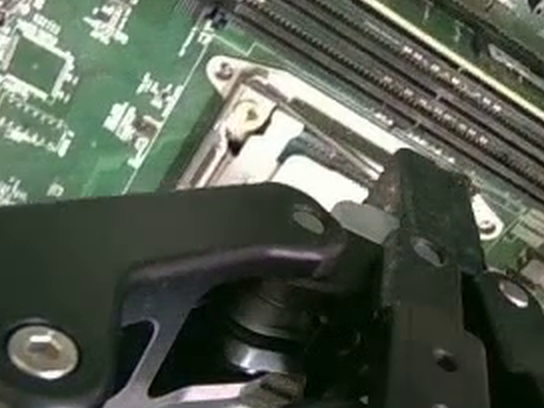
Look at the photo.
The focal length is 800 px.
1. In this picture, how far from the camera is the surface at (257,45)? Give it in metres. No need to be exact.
0.23
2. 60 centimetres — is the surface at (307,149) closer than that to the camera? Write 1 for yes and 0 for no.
1
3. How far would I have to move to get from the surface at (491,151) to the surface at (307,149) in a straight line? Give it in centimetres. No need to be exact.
5
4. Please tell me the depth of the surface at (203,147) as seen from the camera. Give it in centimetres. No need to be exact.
24
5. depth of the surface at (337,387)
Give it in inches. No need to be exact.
4
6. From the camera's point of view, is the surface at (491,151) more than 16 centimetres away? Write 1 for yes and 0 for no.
1
